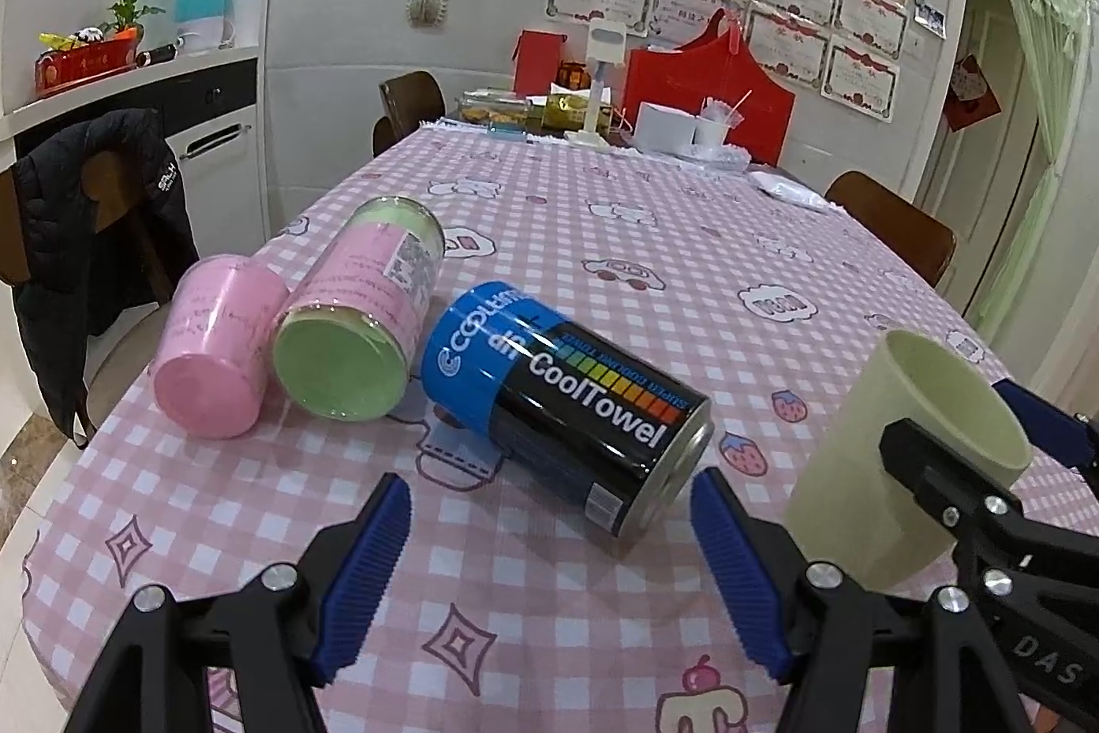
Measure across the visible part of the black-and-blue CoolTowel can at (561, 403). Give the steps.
Actual size ≈ 5.8 cm
Edge pixels: (525, 466), (600, 336)
Apparent size = √((600 - 525)² + (466 - 336)²) = 150 px
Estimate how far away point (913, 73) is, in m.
1.035
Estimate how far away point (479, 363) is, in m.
0.189
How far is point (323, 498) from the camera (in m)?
0.182
